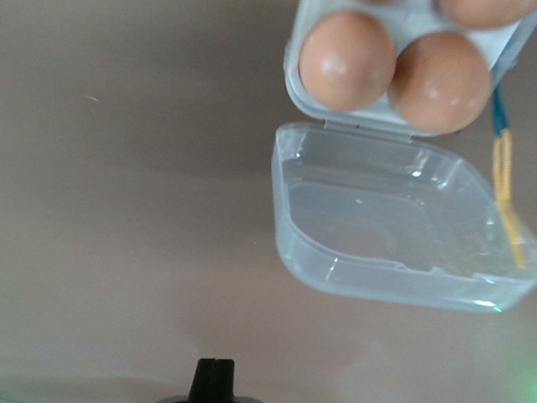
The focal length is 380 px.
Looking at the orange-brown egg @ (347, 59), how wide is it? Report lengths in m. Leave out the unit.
0.043
